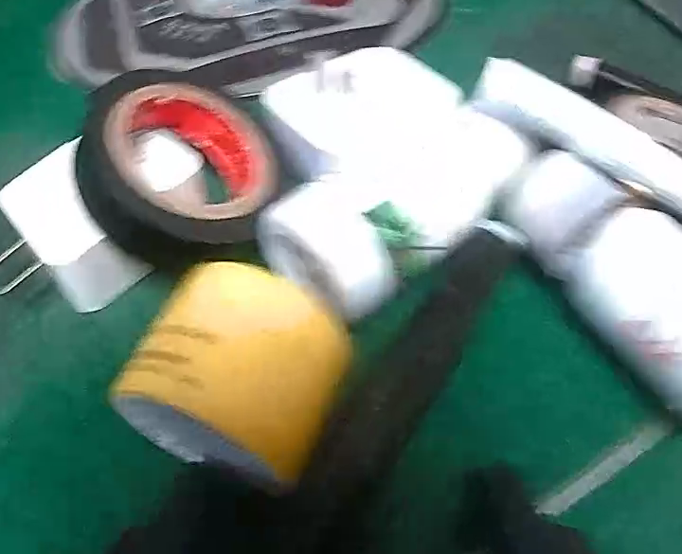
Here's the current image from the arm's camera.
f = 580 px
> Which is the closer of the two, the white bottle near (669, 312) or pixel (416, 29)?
The white bottle near (669, 312)
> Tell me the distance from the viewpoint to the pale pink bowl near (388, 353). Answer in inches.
I'd need a view that shows the pale pink bowl, and this one doesn't.
